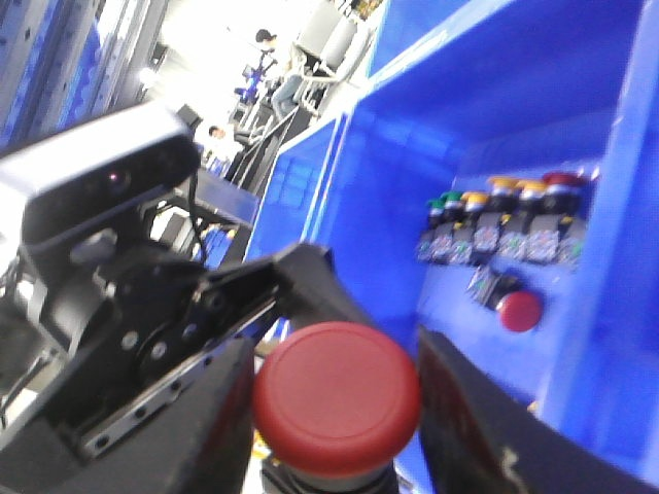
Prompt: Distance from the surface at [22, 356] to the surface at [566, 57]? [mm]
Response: About 400 mm.

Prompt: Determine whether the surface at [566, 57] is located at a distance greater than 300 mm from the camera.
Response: Yes.

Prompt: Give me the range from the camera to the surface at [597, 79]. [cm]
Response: About 37.9 cm.

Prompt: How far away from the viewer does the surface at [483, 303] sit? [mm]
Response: About 469 mm.

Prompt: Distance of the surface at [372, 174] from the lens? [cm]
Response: About 61.0 cm.

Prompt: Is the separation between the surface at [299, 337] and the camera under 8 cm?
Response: No.

